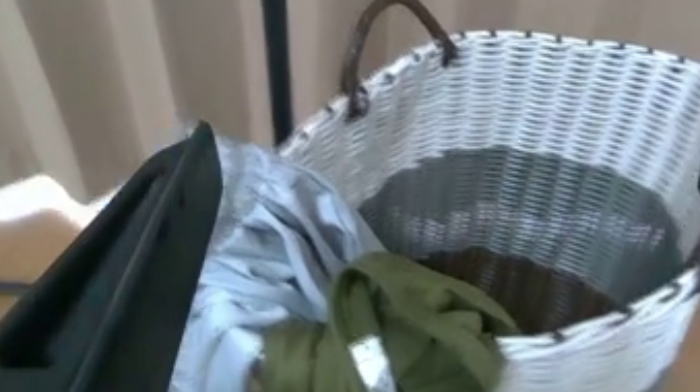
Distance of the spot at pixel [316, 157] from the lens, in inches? About 21.7 in.
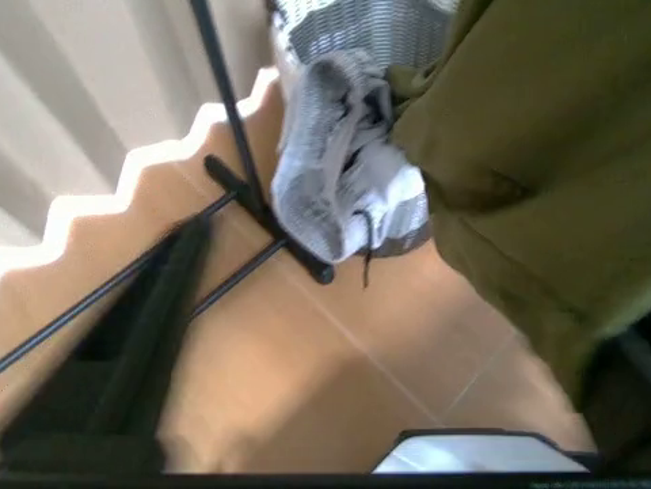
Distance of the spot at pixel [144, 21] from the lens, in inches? About 29.8 in.
